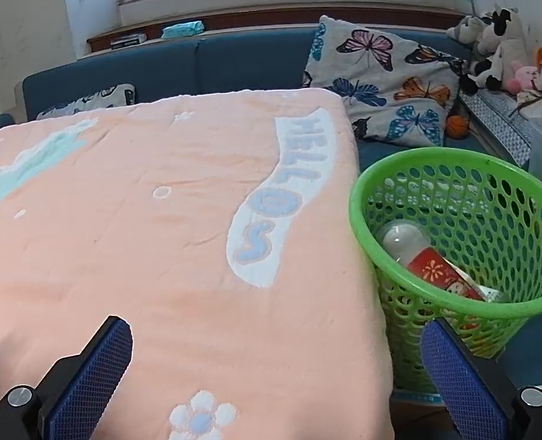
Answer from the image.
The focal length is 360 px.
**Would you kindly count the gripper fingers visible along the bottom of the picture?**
There are two gripper fingers visible.

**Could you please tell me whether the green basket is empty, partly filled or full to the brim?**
The green basket is partly filled, with a few items lying inside it.

**Estimate the true distance between the red wrapper at (x=442, y=277) and pixel (x=439, y=220). Tell me briefly.**
Straight line: 0.171 m.

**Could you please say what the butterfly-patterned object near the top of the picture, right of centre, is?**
A cushion.

**Measured from the camera, is the red wrapper at (x=442, y=277) farther than pixel (x=432, y=363)? Return a boolean.**
True

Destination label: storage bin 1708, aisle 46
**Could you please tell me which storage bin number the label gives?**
Storage bin 1708.

